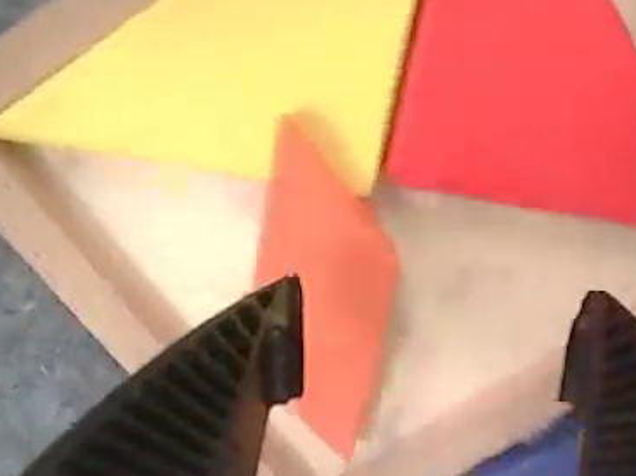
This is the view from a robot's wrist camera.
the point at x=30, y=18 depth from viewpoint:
13.1 centimeters
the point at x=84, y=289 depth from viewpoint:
14.9 centimeters
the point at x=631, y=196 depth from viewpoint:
14.2 centimeters
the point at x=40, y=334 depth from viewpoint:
16.3 centimeters
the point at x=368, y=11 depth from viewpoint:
12.9 centimeters
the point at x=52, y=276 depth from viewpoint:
14.8 centimeters
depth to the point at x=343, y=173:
13.9 centimeters
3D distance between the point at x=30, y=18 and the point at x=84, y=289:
5.0 centimeters
